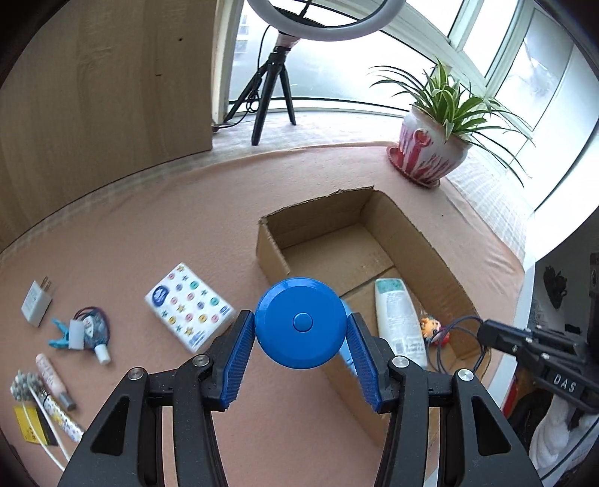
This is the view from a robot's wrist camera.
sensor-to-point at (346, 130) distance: 50.4 cm
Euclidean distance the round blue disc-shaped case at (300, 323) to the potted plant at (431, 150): 44.0 cm
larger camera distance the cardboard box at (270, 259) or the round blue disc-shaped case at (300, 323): the cardboard box
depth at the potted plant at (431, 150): 36.9 cm
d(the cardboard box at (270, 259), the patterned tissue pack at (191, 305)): 8.5 cm
